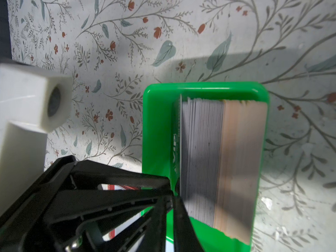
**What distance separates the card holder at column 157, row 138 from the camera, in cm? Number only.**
14.1

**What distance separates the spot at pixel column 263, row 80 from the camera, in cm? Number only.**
11.3

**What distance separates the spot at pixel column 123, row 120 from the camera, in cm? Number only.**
20.4

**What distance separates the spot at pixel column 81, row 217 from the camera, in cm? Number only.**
8.7

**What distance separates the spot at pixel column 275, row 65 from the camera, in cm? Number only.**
10.8

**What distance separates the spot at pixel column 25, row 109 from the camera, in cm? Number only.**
7.1

